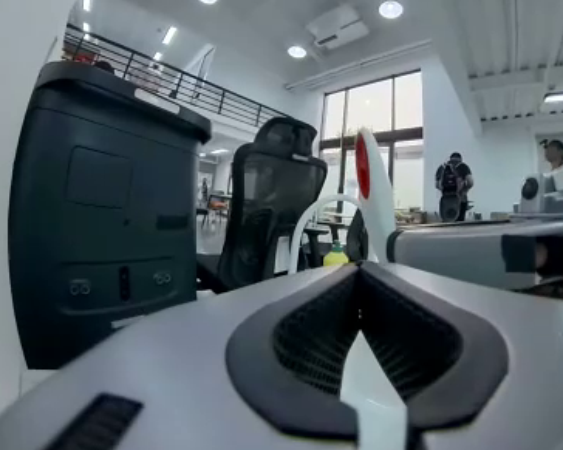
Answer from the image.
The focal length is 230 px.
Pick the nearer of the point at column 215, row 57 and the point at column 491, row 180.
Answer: the point at column 491, row 180
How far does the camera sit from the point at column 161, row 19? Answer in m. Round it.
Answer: 4.2 metres
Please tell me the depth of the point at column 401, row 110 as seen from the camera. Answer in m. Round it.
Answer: 4.4 metres
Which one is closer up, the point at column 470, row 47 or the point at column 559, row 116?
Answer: the point at column 470, row 47
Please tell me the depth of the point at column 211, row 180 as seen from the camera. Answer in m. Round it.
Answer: 6.2 metres
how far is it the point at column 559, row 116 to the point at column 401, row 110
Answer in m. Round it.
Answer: 3.4 metres
